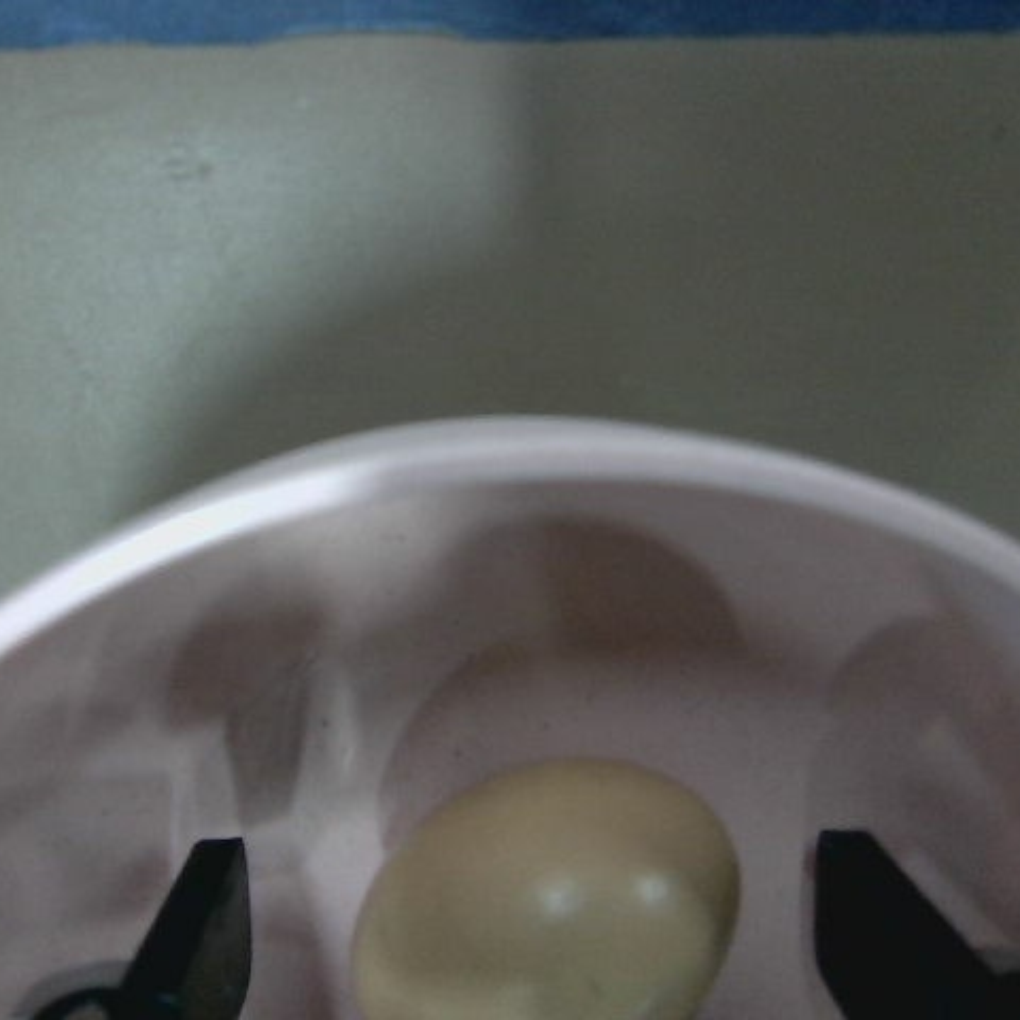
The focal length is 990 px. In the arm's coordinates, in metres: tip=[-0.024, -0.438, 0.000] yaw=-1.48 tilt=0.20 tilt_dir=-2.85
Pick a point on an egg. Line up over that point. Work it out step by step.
Egg: at (566, 891)
Where the gripper would land: (524, 867)
Gap right in the image ≈ 0.003 m
Gap up in the image ≈ 0.017 m (as if seen from straight overhead; perspective puts the point's pixel below the landing spot)
Image right, in the arm's axes = (cos(yaw), sin(yaw)) = (cos(-1.48), sin(-1.48)) = (0.091, -0.996)
Image up, in the arm's axes = (-sin(yaw), cos(yaw)) = (0.996, 0.091)
Move = gap right × image right + gap up × image up = 0.003 × (0.091, -0.996) + 0.017 × (0.996, 0.091) = (0.017, -0.001) m
New position = tip + move = (-0.024, -0.438) + (0.017, -0.001) = (-0.007, -0.439) m
Length of the move = √(0.017² + (-0.001)²) = 0.017 m
Lined up before moving (within 0.02 m)? 0.017 < 0.02, so yes
